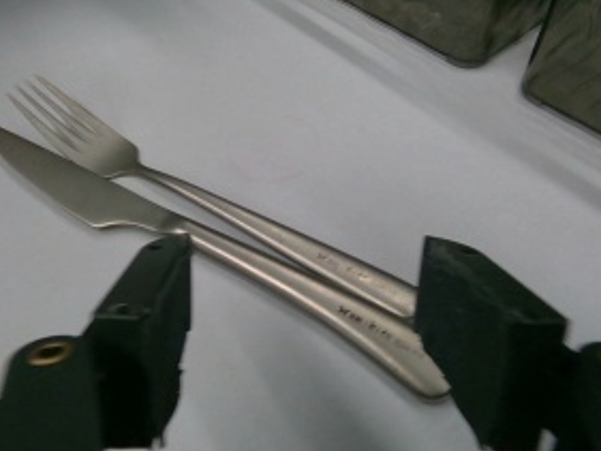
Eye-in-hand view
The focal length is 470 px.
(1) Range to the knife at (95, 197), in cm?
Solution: About 18.3 cm.
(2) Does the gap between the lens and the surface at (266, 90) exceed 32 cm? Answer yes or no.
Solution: No.
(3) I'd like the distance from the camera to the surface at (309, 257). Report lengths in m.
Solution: About 0.163 m.
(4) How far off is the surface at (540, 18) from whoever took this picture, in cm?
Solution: About 22.4 cm.
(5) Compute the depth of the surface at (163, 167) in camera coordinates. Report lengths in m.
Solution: About 0.195 m.
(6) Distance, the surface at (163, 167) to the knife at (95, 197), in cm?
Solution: About 3.1 cm.
